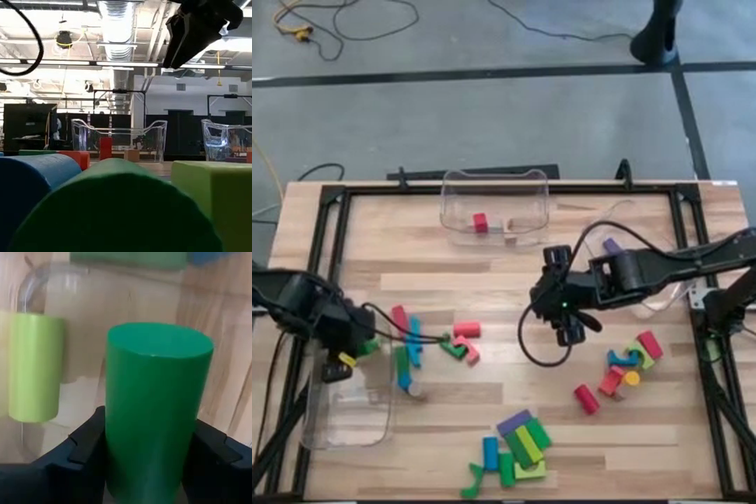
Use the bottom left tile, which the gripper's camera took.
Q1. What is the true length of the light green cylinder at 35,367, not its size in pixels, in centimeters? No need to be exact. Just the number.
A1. 6

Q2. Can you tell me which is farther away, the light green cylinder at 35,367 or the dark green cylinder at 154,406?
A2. light green cylinder

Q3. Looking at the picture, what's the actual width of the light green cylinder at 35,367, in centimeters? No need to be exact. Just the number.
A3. 3

